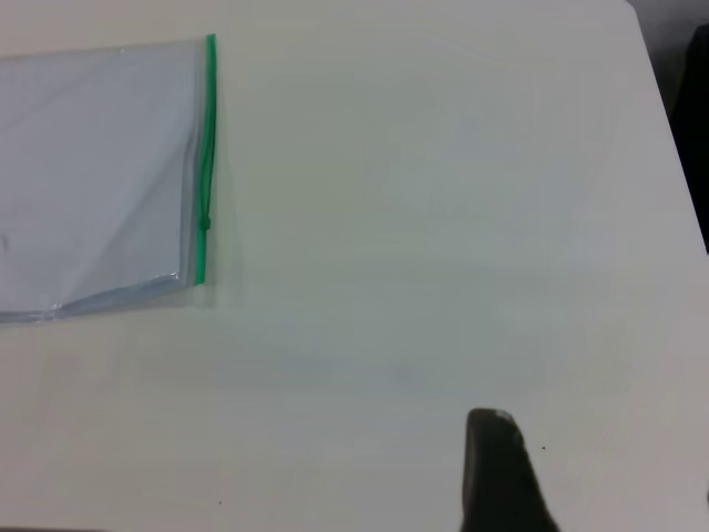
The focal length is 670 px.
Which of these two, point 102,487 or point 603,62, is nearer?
point 102,487

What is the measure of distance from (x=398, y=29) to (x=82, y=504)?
0.51 meters

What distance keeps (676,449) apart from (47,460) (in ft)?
1.42

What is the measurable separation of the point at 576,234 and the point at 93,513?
417 millimetres

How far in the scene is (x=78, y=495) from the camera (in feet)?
1.50

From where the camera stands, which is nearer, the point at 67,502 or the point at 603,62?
the point at 67,502

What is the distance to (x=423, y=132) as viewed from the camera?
2.008 ft

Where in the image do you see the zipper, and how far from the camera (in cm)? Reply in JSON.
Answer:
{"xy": [205, 166], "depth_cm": 59.4}

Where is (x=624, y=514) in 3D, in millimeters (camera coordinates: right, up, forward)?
(181, -160, 446)

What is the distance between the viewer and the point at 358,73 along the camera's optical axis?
65.0 centimetres

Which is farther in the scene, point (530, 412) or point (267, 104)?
point (267, 104)

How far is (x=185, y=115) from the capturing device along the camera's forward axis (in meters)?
0.63

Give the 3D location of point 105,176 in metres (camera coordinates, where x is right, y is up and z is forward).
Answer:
(-0.212, 0.083, 0.594)

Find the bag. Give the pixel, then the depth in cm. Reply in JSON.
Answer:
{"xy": [89, 177], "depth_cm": 59.4}

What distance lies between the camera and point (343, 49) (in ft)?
2.19

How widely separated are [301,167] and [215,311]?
154 mm

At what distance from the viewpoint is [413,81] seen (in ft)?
2.11

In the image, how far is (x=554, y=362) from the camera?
500mm

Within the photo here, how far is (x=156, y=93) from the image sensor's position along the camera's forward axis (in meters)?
0.64
